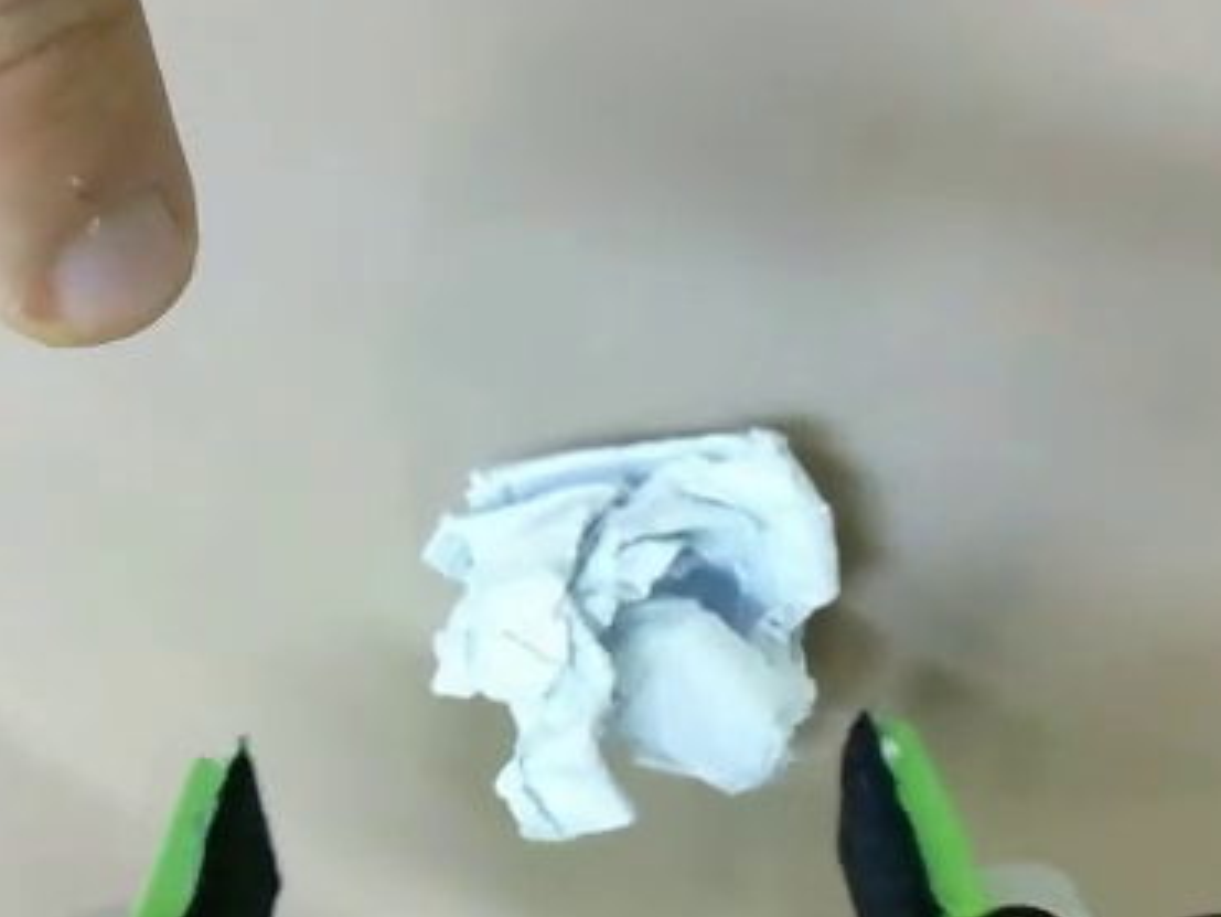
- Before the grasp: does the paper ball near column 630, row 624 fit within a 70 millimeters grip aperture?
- yes
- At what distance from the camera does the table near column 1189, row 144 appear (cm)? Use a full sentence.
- Seen from the camera, the table near column 1189, row 144 lies at a depth of 13.7 centimeters.
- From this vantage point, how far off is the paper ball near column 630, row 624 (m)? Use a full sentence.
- The paper ball near column 630, row 624 has a depth from the camera of 0.149 meters.
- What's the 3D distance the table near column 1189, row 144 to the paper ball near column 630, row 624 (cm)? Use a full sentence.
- Taking depth into account, the table near column 1189, row 144 and the paper ball near column 630, row 624 are 9.6 centimeters apart.
